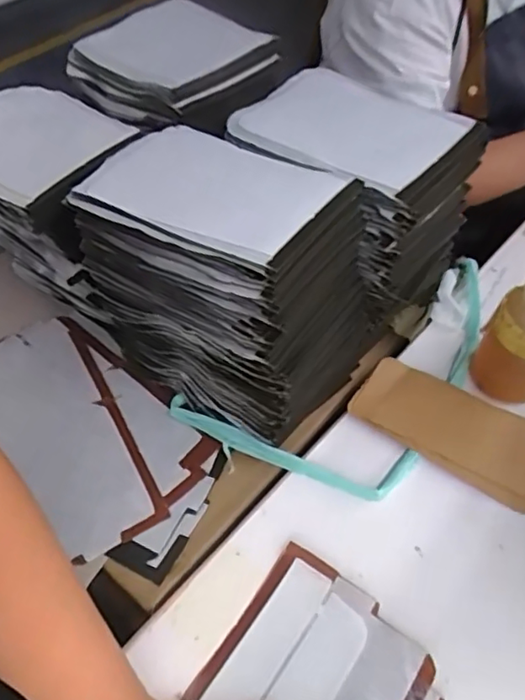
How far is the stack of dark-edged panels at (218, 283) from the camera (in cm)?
49.5
